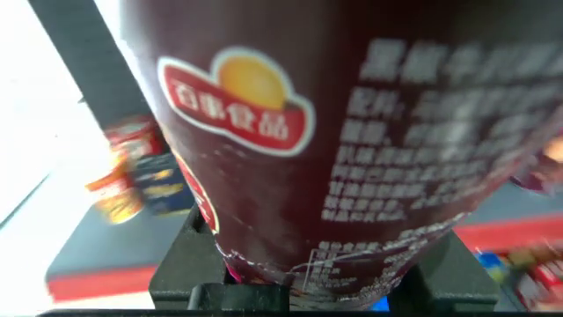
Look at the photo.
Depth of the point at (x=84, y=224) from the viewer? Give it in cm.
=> ~48.6 cm.
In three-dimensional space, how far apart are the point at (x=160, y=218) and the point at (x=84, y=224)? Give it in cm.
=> ~13.1 cm.
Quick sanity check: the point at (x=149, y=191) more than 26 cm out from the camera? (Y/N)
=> Y.
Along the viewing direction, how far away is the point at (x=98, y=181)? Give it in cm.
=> ~42.2 cm.
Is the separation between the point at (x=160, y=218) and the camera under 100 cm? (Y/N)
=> Y.
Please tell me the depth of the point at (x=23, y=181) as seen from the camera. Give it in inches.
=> ~67.4 in.
